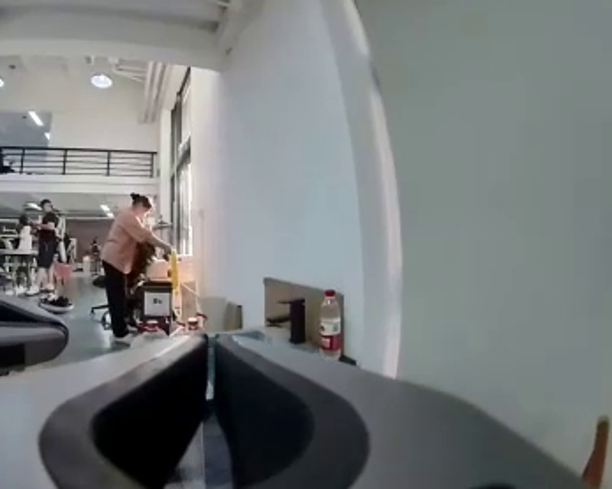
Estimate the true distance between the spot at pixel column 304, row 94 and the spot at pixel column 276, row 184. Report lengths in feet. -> 1.6
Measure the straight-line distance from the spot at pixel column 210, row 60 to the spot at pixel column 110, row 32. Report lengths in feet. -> 2.8
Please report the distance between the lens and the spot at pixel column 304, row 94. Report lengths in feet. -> 3.7
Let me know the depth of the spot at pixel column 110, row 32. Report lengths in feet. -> 4.0
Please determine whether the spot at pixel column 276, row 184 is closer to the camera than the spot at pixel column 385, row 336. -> No.
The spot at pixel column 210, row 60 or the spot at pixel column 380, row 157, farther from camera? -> spot at pixel column 210, row 60
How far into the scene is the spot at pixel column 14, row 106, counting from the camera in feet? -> 11.6
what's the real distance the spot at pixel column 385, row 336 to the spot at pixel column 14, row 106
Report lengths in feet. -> 29.1
